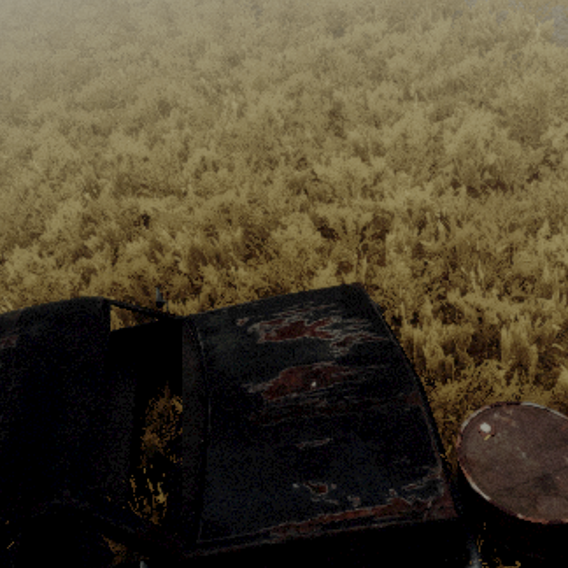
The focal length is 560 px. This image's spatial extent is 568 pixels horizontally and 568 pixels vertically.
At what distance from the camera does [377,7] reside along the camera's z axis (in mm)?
9082

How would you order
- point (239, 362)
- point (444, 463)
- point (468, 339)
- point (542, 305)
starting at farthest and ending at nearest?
point (542, 305)
point (468, 339)
point (239, 362)
point (444, 463)

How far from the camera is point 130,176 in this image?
272 inches

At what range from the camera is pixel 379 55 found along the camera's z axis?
7.56 meters

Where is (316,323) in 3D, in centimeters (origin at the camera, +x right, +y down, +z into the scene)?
(17, 22, 352)

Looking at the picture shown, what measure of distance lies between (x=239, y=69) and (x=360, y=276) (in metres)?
5.32

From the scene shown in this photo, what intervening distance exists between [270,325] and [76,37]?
35.1 feet

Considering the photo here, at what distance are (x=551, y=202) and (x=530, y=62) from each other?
297cm

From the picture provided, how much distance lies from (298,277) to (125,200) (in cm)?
260

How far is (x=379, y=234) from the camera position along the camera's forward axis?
5494mm

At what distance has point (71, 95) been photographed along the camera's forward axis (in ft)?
30.2

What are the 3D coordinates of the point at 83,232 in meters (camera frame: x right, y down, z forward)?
(-2.28, -0.59, 6.04)

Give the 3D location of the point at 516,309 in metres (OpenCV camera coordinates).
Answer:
(1.50, 0.13, 4.05)

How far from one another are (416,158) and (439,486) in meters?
3.87

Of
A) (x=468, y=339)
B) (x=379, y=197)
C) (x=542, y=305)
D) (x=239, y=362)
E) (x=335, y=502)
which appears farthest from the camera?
(x=379, y=197)

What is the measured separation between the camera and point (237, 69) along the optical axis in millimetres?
8674

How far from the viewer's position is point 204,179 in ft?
18.6

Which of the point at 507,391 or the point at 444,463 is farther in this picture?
the point at 507,391

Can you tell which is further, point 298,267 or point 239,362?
point 298,267

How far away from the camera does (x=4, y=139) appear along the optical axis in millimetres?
8595

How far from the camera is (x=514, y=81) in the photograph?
628cm

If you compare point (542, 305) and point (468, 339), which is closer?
point (468, 339)

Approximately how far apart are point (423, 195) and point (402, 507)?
3011 mm
